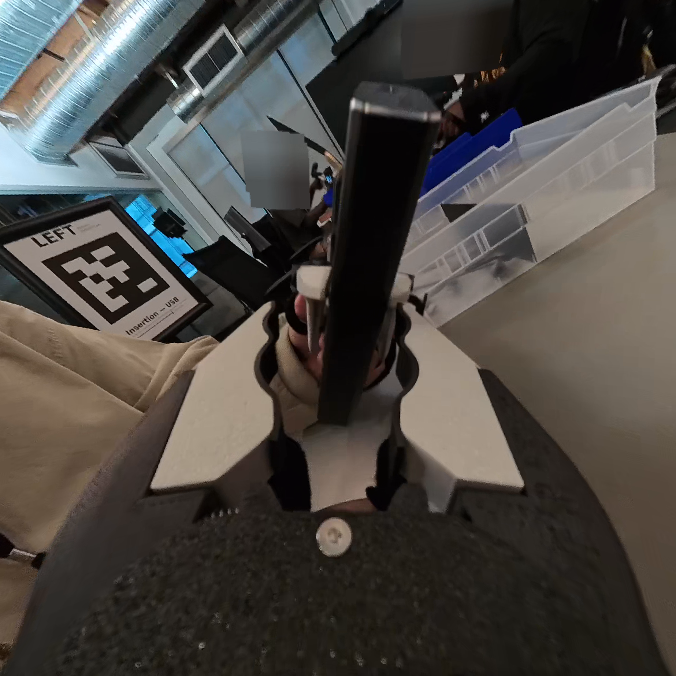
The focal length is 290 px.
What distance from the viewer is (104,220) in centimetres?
62.0

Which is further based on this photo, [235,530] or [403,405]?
[403,405]

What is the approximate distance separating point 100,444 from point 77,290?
0.408 meters

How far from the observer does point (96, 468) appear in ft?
0.940

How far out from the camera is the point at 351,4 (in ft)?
11.841

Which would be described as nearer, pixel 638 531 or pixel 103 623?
pixel 103 623

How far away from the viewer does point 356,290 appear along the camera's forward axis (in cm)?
11.1

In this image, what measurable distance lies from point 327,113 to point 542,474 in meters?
4.065

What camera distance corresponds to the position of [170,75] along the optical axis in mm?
3568

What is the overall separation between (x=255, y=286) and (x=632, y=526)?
1402 mm

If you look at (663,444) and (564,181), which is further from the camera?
(564,181)

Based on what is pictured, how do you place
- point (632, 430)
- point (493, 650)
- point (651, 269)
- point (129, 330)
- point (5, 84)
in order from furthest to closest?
point (5, 84) > point (129, 330) > point (651, 269) > point (632, 430) > point (493, 650)

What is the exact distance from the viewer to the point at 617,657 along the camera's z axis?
0.135 ft

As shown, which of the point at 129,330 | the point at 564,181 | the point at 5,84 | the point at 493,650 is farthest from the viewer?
the point at 5,84

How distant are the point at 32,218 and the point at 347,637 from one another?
0.788 metres

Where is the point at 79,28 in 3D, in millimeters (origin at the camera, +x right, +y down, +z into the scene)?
(-2343, -2810, 2636)

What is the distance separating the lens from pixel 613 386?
18.8 cm

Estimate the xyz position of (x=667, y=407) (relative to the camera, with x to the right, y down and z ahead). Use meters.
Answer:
(0.183, 0.038, 0.164)

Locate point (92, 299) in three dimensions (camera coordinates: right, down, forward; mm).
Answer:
(-472, -75, 568)

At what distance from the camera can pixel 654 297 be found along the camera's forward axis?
0.711ft

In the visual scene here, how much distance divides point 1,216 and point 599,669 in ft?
6.341

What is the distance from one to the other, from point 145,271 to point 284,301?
704mm

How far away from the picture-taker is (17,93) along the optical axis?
2.681 metres
